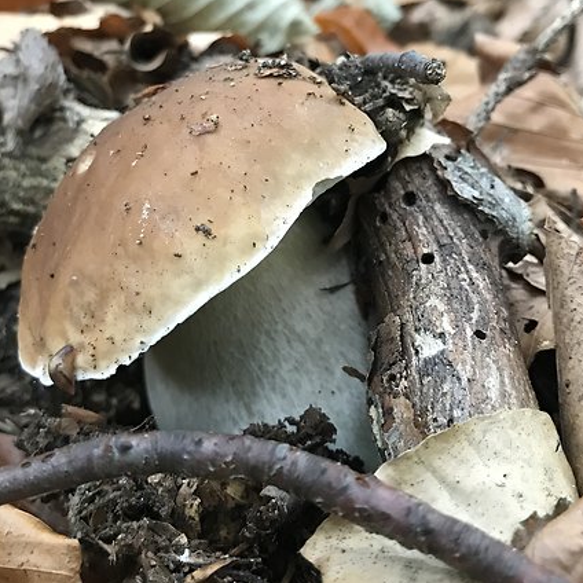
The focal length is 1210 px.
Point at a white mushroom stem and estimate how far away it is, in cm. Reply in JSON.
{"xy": [271, 348], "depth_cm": 26.4}
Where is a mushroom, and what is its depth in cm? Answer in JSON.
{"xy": [201, 245], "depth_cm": 22.8}
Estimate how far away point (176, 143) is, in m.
0.242
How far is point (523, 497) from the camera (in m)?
0.211
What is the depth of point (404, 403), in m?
0.237
